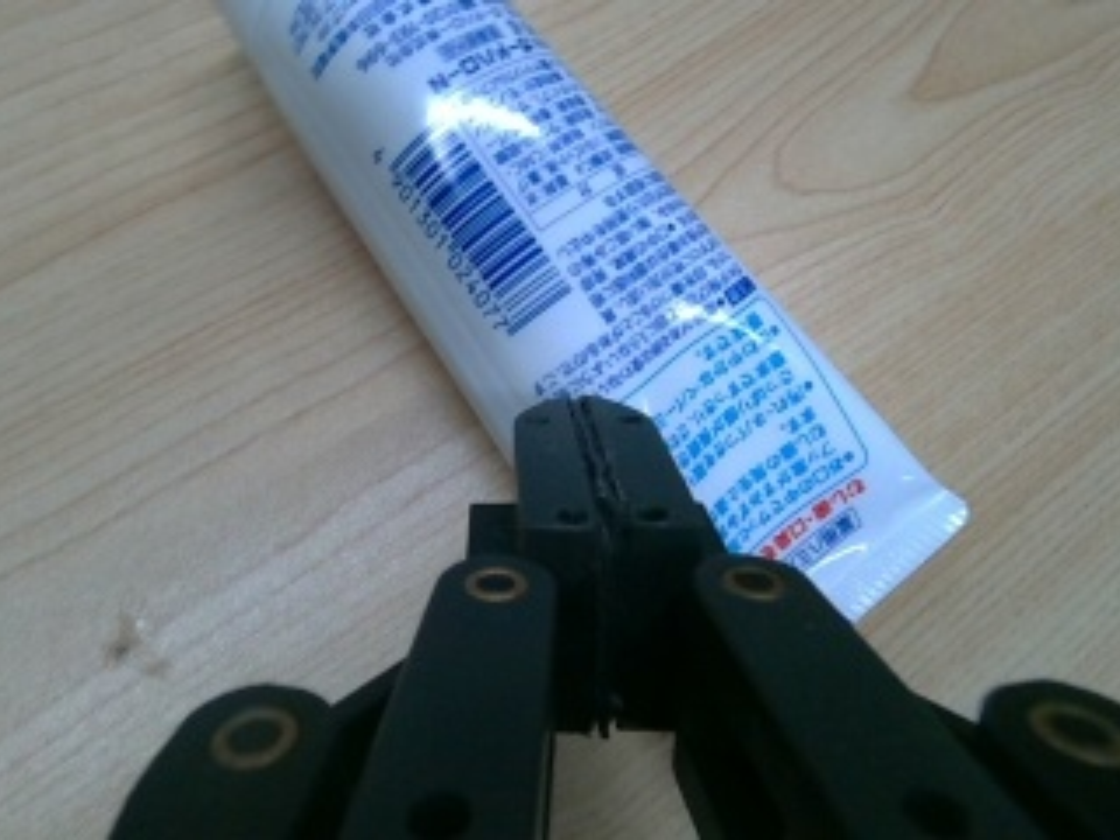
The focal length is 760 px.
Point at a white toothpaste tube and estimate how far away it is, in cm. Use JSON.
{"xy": [575, 288], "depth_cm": 11.1}
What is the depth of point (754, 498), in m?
0.110
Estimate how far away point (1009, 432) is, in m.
0.137
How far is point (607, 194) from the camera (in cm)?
11.4
